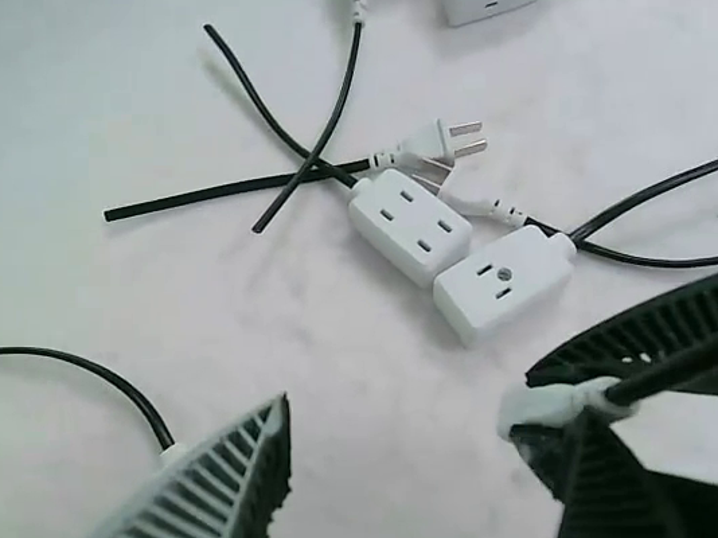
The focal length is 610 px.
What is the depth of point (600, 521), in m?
0.092
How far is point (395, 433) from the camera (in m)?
0.236
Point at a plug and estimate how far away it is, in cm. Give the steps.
Position in the image: (523, 266)
Edges: (444, 316), (568, 239)
Span in the image = sqrt((568 - 444)^2 + (316 - 239)^2) = 146 px
Actual span: about 5.9 cm
Distance = focal length * actual span / span in the image = 610 * 5.9 / 146 = 24.7 cm
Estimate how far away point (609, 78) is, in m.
0.278
